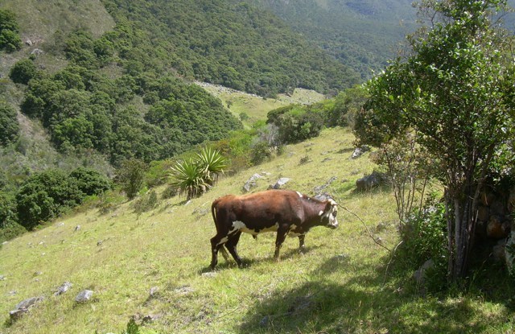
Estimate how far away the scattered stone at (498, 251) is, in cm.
587.1
